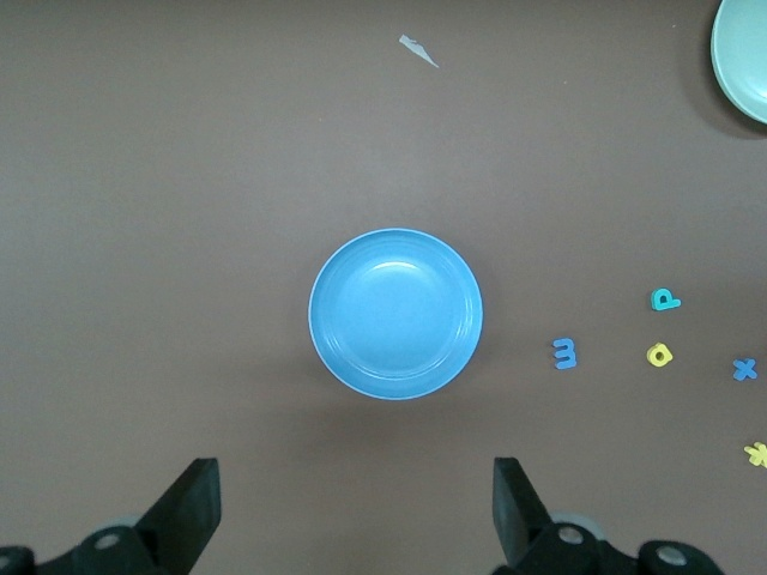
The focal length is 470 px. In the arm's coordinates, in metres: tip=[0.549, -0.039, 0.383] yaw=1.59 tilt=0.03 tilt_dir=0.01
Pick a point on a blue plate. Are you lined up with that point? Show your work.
Blue plate: at (396, 302)
Going straight down, the gripper lands at: (379, 306)
Offset right in the picture ~ 0.020 m
Offset up in the picture ~ 0.005 m
Picture right, in the arm's axes = (cos(yaw), sin(yaw)) = (cos(1.59), sin(1.59)) = (-0.019, 1.000)
Picture up, in the arm's axes = (-sin(yaw), cos(yaw)) = (-1.000, -0.019)
Move = offset right * picture right + offset up * picture up = 0.020 * (-0.019, 1.000) + 0.005 * (-1.000, -0.019) = (-0.005, 0.020) m
New position = tip + move = (0.549, -0.039) + (-0.005, 0.020) = (0.544, -0.019) m
Length of the move = sqrt((-0.005)**2 + 0.020**2) = 0.021 m
Lined up (within 0.02 m)? 0.021 >= 0.02, so no
